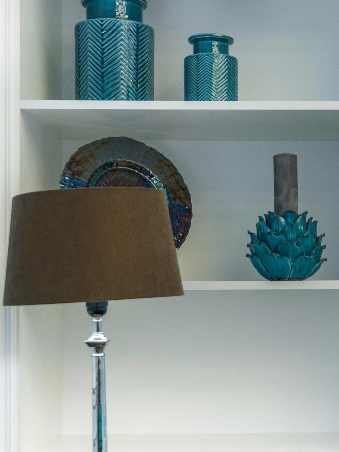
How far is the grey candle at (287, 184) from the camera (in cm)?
167.0
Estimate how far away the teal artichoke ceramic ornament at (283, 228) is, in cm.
164.2
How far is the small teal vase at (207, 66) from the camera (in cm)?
168.4
